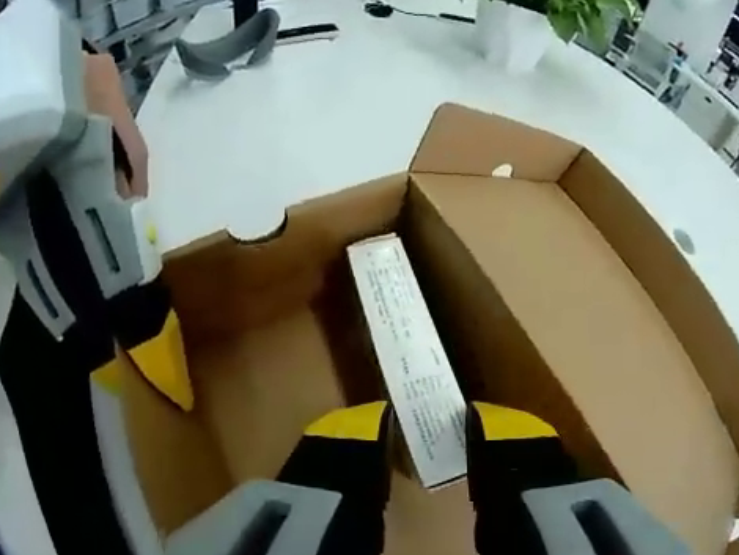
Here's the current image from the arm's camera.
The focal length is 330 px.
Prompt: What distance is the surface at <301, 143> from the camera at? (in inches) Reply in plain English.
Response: Roughly 9.7 inches from the viewpoint.

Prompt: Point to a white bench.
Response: <327, 95>

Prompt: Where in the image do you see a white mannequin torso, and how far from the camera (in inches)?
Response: I'd need a view that shows the white mannequin torso, and this one doesn't.

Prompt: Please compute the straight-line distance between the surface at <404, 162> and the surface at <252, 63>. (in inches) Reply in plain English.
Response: It's about 8.1 inches.

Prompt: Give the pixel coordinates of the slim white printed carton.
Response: <406, 354>

